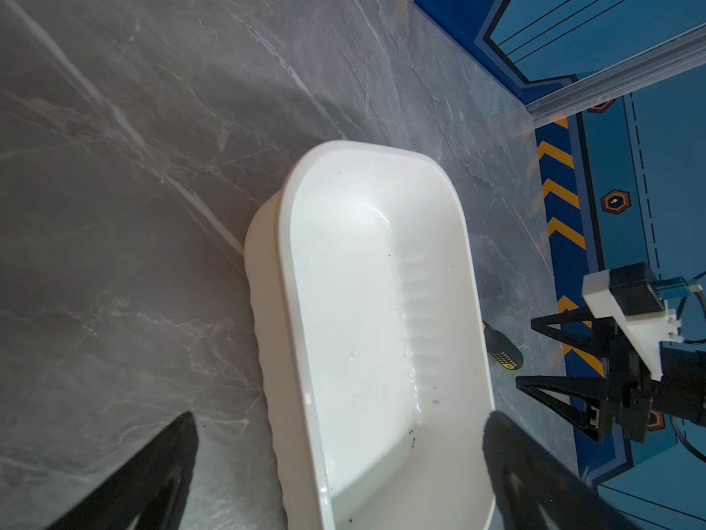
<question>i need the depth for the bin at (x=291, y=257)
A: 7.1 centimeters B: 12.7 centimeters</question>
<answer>B</answer>
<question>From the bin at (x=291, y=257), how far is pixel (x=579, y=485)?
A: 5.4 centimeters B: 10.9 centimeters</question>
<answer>B</answer>
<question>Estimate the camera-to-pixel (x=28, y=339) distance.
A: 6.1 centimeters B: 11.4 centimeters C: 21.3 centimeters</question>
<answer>B</answer>
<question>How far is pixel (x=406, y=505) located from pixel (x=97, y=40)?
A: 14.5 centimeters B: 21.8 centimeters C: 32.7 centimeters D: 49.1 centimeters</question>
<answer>C</answer>
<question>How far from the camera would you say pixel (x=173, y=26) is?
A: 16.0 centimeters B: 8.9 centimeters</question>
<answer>A</answer>
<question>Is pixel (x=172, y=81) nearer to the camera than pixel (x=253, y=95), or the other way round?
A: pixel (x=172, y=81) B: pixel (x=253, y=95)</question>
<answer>A</answer>
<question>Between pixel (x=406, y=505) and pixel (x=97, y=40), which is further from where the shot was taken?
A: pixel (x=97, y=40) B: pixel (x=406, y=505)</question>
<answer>B</answer>
